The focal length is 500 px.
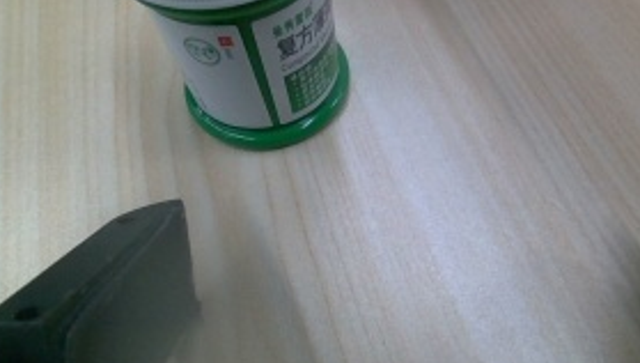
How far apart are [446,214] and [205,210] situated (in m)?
0.052

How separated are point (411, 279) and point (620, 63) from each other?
78 mm

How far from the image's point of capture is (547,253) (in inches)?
3.87

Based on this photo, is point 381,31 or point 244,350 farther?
point 381,31

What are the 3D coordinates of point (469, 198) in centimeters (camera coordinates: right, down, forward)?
(3.3, 0.4, 10.6)

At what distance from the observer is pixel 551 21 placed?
127 mm

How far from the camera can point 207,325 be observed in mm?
101

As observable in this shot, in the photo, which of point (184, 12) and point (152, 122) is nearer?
point (184, 12)

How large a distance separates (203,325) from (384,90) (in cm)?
6.7

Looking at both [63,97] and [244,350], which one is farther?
[63,97]

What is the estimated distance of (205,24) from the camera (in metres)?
0.085

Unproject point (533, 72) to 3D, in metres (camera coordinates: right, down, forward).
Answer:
(0.053, -0.027, 0.120)

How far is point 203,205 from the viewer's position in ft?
0.372

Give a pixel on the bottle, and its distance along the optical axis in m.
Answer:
[242,28], 0.086 m

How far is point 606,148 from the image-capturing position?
0.355ft

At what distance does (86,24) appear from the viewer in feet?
0.463

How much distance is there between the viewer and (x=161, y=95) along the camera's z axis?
127mm
